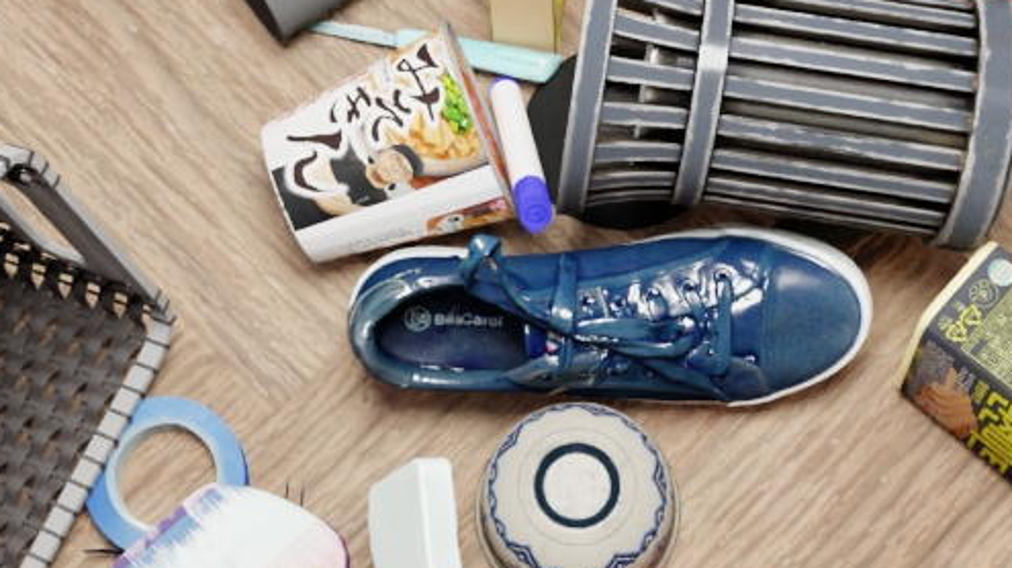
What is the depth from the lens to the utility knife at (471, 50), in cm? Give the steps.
Edges: (317, 23), (555, 71)
Real size across the line of sight ≈ 15.0 cm
Size in pixels = √((555 - 317)² + (71 - 23)²) = 243 px
Focal length ≈ 1880 px
Depth = focal length · real size / size in pixels = 1880 · 15.0 / 243 = 116.0 cm
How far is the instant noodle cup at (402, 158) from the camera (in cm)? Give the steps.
Edges: (275, 197), (491, 119)
Real size across the line of sight ≈ 13.3 cm
Size in pixels = √((491 - 275)² + (197 - 119)²) = 230 px
Depth = focal length · real size / size in pixels = 1880 · 13.3 / 230 = 108.7 cm
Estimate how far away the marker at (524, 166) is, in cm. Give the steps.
Edges: (500, 78), (541, 232)
Real size across the line of sight ≈ 9.3 cm
Size in pixels = √((541 - 500)² + (232 - 78)²) = 159 px
Depth = focal length · real size / size in pixels = 1880 · 9.3 / 159 = 110.0 cm
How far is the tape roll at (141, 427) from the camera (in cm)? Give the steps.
Edges: (86, 508), (232, 430)
Real size across the line of sight ≈ 9.4 cm
Size in pixels = √((232 - 86)² + (508 - 430)²) = 166 px
Depth = focal length · real size / size in pixels = 1880 · 9.4 / 166 = 106.5 cm
